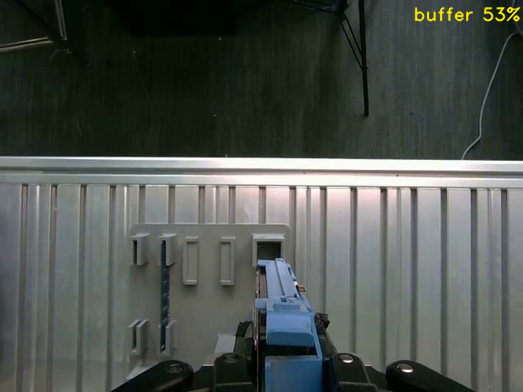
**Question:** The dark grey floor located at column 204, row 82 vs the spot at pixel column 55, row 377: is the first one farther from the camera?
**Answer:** yep

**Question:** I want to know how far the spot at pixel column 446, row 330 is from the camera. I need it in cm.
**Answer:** 41.9

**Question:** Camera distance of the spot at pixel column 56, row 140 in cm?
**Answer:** 125.8

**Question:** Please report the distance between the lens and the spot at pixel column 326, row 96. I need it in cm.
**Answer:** 124.7

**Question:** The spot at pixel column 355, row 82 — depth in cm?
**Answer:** 124.8

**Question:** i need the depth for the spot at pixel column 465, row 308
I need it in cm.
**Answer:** 41.9

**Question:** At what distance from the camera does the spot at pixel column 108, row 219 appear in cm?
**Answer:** 42.3

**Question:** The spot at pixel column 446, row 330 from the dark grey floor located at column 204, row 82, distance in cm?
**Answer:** 114.5

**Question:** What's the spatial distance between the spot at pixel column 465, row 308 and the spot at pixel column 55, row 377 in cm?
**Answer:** 54.7

